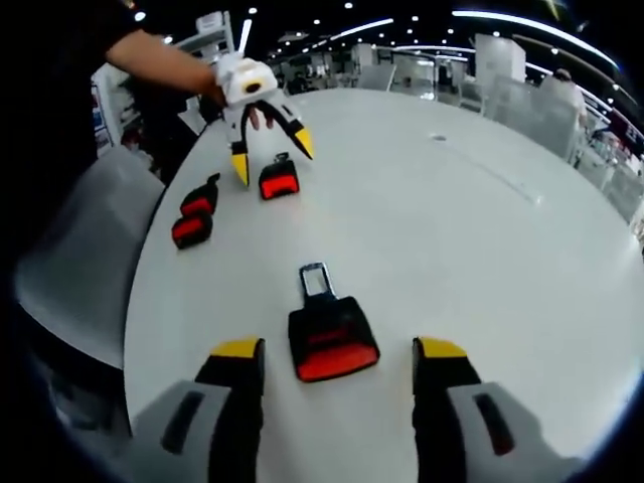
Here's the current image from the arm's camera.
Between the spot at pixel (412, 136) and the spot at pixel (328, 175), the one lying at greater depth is the spot at pixel (412, 136).
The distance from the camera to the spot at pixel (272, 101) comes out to 25.6 cm.
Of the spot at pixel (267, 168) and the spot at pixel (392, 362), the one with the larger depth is the spot at pixel (267, 168).
